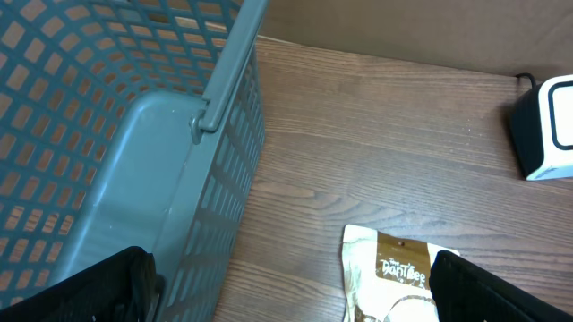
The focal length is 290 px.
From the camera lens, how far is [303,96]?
485 millimetres

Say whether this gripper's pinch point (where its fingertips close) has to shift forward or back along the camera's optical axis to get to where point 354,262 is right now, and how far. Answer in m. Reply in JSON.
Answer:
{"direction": "forward", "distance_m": 0.277}

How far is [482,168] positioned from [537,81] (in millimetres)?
183

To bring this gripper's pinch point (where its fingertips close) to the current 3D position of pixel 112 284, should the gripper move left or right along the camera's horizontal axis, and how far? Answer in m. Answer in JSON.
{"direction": "left", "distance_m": 0.046}

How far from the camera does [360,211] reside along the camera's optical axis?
41.9cm

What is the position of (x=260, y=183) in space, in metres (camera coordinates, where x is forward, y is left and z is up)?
(0.444, 0.041, -0.033)

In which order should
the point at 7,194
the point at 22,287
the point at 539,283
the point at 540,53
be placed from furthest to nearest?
the point at 540,53
the point at 539,283
the point at 22,287
the point at 7,194

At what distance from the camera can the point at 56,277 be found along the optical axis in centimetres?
37.8

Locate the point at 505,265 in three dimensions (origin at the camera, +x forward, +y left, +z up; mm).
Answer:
(380, -288, -137)

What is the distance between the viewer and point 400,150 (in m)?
0.441

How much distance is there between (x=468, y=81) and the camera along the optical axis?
1.533 feet

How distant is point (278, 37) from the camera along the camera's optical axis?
518 mm

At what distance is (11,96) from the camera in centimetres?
27.7

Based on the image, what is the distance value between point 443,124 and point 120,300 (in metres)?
0.477

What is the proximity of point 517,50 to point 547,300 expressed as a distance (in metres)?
0.342

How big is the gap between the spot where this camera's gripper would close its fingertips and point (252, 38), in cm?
15.8

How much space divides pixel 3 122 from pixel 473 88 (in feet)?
1.981

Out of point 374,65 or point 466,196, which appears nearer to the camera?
point 466,196

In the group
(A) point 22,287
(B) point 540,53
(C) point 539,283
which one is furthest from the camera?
(B) point 540,53

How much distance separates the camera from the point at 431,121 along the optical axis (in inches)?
17.79

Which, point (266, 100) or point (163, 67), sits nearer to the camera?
point (163, 67)

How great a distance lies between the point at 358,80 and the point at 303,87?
0.302 ft

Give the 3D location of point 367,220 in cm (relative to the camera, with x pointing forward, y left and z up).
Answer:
(41.4, -11.3, -8.4)

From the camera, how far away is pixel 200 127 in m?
0.170

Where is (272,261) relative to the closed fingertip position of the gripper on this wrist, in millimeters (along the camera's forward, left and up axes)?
(313, 21, -106)

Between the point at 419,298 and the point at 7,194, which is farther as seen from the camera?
the point at 419,298

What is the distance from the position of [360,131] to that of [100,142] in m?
0.386
